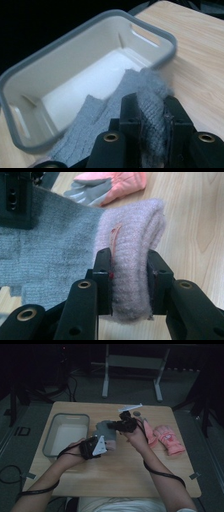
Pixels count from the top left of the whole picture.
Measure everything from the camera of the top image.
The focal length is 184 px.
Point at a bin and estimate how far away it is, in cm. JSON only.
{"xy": [27, 72], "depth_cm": 33.9}
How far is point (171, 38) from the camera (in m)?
0.278
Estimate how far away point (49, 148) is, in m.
0.220
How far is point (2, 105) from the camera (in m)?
0.273
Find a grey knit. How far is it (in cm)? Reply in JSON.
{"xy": [150, 110], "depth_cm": 8.9}
